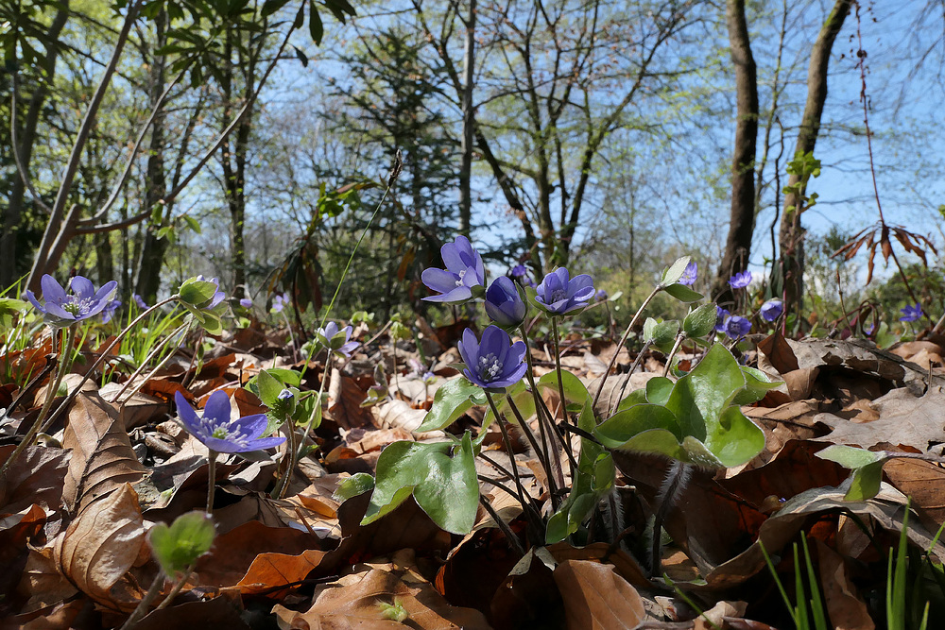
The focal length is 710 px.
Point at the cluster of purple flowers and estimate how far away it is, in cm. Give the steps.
Pixel: (501, 308)
Edges: (423, 298), (605, 297)
Span in pixels = sqrt((605 - 423)^2 + (298 - 297)^2) = 182 px
Real span: about 5.0 cm
Depth = focal length * real span / span in pixels = 710 * 5.0 / 182 = 19.5 cm
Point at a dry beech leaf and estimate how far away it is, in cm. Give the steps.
Pixel: (102, 545)
Edges: (83, 591), (128, 484)
Span in pixels = sqrt((128 - 83)^2 + (591 - 484)^2) = 116 px
Real span: about 2.9 cm
Depth = focal length * real span / span in pixels = 710 * 2.9 / 116 = 17.8 cm
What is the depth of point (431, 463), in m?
0.191
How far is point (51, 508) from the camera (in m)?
0.218
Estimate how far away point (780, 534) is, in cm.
18.0
